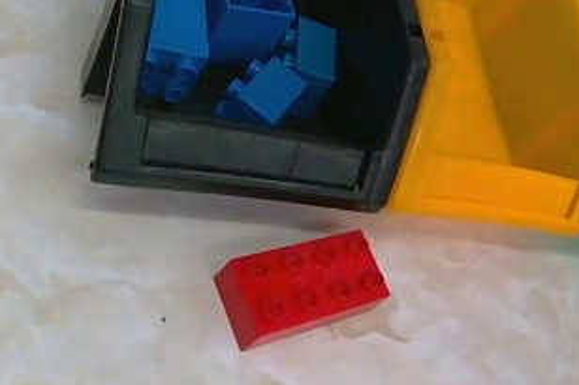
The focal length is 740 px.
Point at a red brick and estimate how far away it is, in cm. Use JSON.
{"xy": [305, 288], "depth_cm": 28.8}
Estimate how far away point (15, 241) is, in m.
0.261
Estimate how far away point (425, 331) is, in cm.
33.3
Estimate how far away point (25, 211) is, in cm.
26.8
